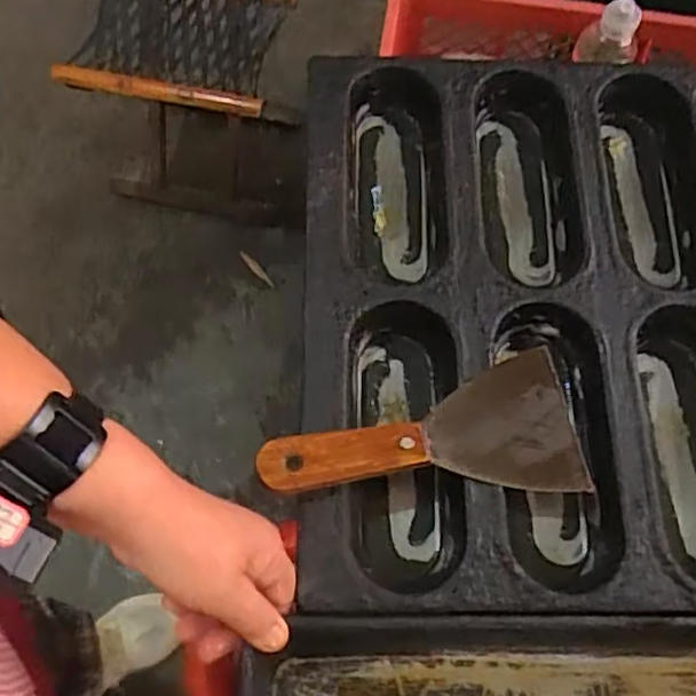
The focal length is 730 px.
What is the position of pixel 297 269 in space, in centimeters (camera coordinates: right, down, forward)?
(-9.9, -15.2, 142.0)

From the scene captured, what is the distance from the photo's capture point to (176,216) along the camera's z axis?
4.554 feet

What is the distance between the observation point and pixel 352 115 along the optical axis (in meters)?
0.583

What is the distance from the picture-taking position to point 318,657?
17.44 inches

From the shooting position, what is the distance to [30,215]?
144.3 centimetres

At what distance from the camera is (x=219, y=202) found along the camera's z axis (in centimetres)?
140.4

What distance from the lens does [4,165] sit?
4.784 feet

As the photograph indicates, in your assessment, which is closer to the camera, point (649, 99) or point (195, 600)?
point (195, 600)

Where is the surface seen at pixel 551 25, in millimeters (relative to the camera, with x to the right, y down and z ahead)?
(255, -404, 919)

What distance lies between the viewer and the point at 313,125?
0.547m

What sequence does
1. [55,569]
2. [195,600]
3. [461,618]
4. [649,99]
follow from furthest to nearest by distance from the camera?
[55,569], [649,99], [461,618], [195,600]

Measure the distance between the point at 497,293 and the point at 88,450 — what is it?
276 mm

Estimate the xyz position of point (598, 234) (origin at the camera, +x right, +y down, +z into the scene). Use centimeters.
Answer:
(17.5, -8.0, 51.4)

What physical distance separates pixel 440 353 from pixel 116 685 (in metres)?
0.776

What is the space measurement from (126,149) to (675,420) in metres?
1.202

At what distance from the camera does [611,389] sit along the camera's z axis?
18.72 inches

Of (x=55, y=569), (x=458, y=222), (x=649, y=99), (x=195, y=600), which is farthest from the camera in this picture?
(x=55, y=569)

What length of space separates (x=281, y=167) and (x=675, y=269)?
3.531 feet

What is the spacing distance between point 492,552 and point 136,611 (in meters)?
0.836

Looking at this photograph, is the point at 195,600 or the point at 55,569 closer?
the point at 195,600

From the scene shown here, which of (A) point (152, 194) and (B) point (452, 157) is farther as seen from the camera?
(A) point (152, 194)

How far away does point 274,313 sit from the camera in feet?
4.271

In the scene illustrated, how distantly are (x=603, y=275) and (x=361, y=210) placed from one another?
185 millimetres
